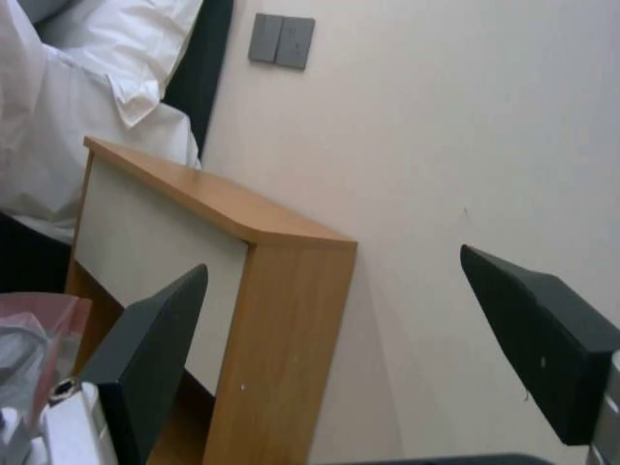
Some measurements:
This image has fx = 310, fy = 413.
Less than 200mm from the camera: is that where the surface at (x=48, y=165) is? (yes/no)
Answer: No.
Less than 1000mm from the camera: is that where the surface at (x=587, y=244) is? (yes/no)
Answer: Yes.
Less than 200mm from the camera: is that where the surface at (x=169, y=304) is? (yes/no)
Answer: Yes.
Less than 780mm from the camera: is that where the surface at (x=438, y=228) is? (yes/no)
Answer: Yes.
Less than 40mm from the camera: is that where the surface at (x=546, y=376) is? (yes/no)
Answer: No.
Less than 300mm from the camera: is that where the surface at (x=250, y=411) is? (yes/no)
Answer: No.
